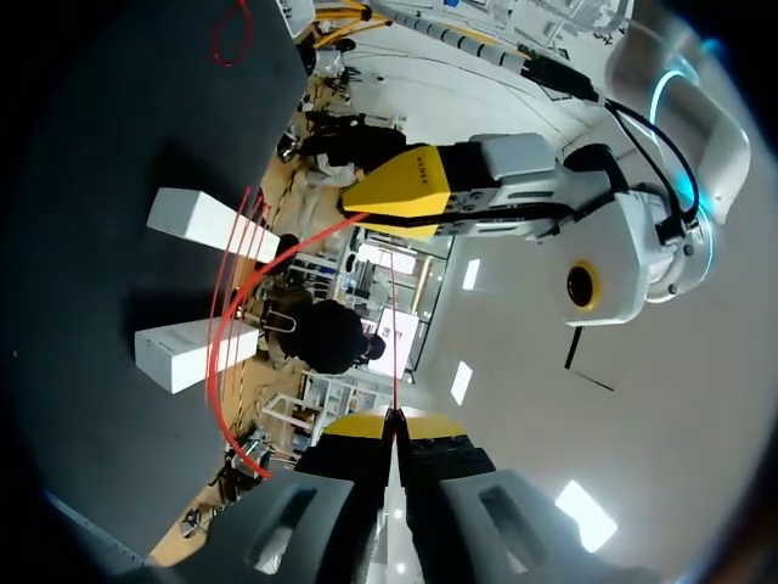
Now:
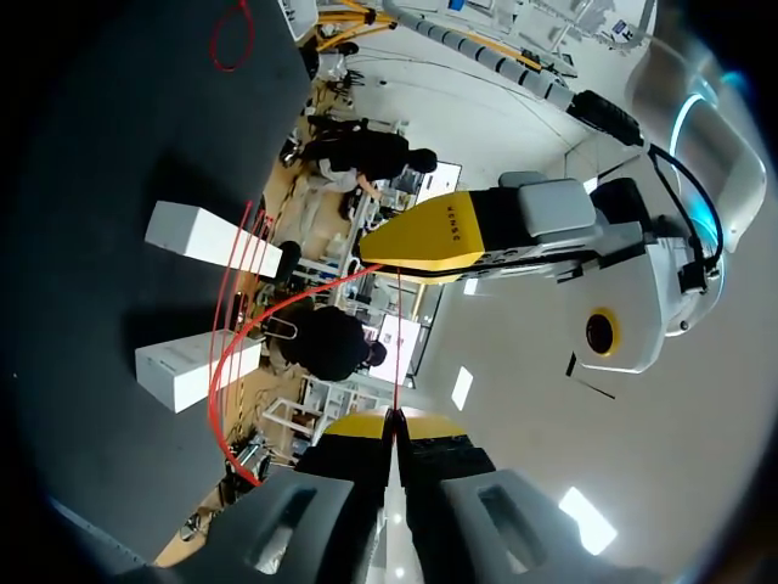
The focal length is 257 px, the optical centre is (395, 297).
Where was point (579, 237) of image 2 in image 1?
[541, 180]
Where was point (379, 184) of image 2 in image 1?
hidden
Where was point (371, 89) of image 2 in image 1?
[368, 85]
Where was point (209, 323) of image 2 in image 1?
[207, 308]
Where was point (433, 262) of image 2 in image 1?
[405, 204]
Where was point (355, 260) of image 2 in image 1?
[353, 254]
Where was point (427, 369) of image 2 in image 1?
[426, 364]
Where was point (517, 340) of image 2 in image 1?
[515, 333]
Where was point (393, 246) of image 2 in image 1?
[370, 195]
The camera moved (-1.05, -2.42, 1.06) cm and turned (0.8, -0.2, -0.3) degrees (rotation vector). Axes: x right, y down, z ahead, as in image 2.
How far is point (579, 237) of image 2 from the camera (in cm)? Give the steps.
Same point in image 1: (541, 180)
Lens distortion: too large to triangulate
Depth ~ 8.0 cm
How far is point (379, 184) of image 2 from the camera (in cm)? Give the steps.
Same point in image 1: hidden, so can't triangulate
Depth ~ 211.3 cm
